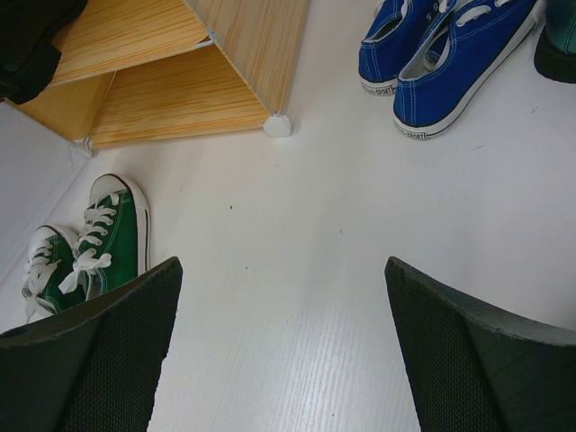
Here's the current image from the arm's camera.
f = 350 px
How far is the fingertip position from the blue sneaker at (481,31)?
353 millimeters
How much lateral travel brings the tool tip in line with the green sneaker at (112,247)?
Left by 223 millimeters
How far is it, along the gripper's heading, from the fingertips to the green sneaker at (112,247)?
187 millimeters
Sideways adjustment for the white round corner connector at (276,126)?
Left by 9 millimeters
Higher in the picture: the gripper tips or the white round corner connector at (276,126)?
The white round corner connector at (276,126)
